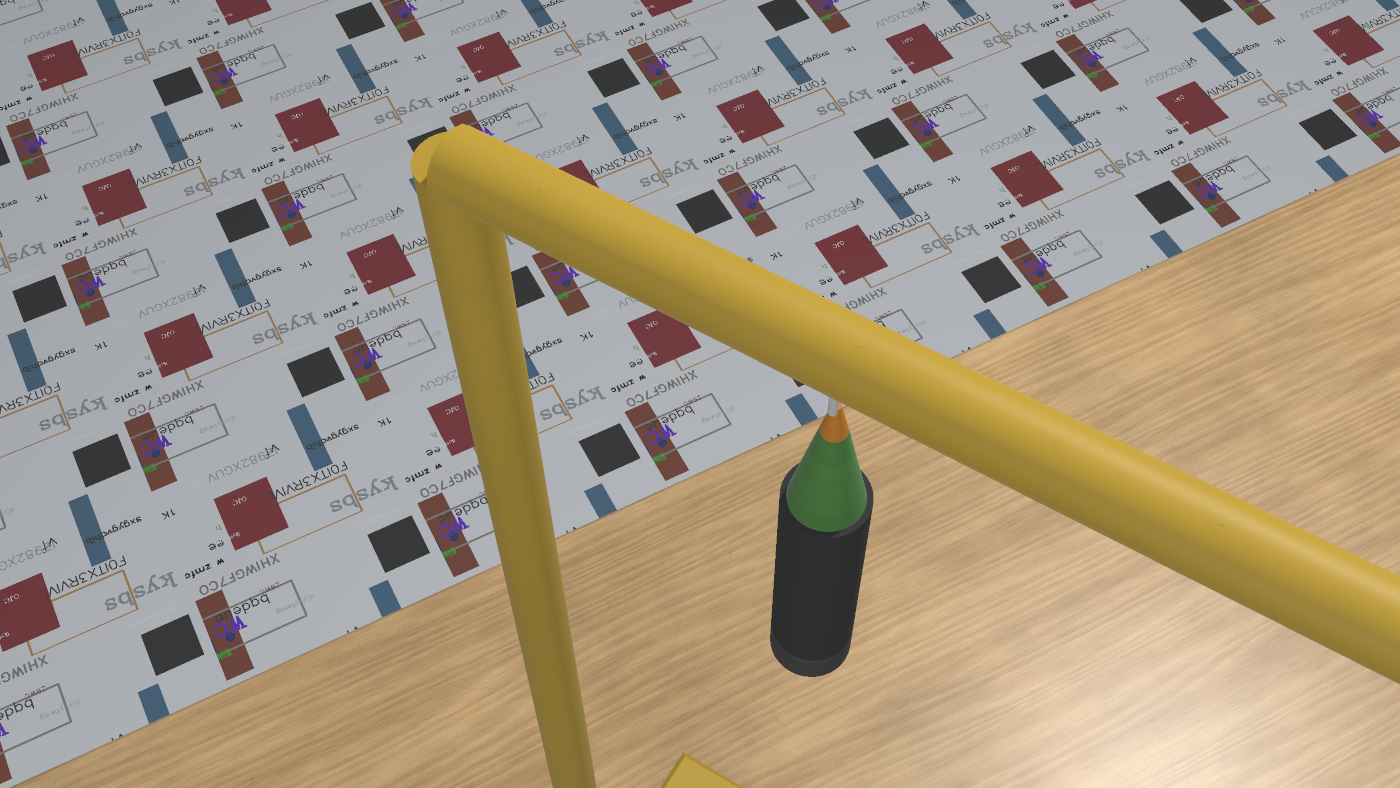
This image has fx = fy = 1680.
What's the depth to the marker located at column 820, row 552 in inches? around 11.0 in
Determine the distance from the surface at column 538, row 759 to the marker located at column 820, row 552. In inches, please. around 17.2 in
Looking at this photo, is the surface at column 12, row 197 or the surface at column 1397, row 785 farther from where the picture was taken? the surface at column 12, row 197
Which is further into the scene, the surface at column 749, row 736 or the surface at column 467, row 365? the surface at column 749, row 736
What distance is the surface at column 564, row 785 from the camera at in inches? around 18.9 in
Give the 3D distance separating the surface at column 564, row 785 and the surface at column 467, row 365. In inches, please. around 8.4 in
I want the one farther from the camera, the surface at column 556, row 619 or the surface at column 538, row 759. the surface at column 538, row 759
